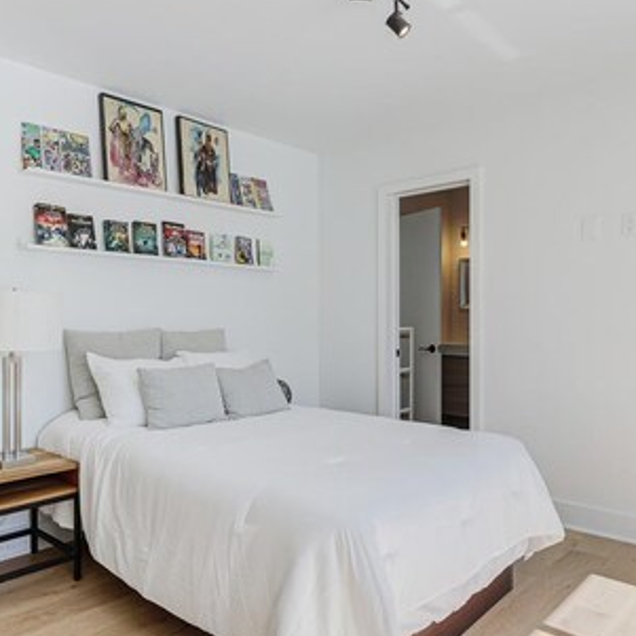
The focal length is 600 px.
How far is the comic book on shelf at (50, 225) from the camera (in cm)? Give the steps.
Endpoints: (50, 203), (50, 246)
Real size ≈ 22.6 cm
Size in the image = 246 − 203 = 43 px
Distance = focal length × real size / size in the image = 600 × 22.6 / 43 = 315.3 cm
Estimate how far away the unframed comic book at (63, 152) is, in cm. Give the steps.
Endpoints: (42, 152), (91, 152)
Real size ≈ 26.7 cm
Size in the image = 91 − 42 = 49 px
Distance = focal length × real size / size in the image = 600 × 26.7 / 49 = 326.9 cm
